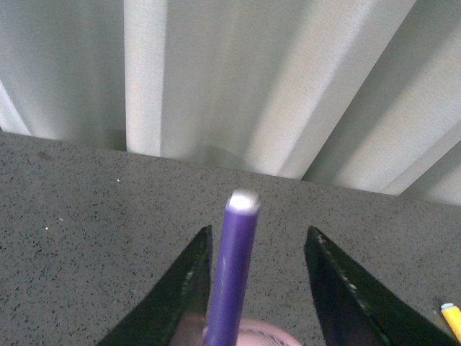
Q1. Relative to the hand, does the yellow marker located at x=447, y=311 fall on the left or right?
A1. right

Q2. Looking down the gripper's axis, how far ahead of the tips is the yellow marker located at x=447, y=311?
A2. 11.1 centimetres

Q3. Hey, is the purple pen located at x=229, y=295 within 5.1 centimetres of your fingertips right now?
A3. yes

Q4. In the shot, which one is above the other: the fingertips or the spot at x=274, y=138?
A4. the spot at x=274, y=138

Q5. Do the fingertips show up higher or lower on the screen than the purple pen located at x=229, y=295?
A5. higher

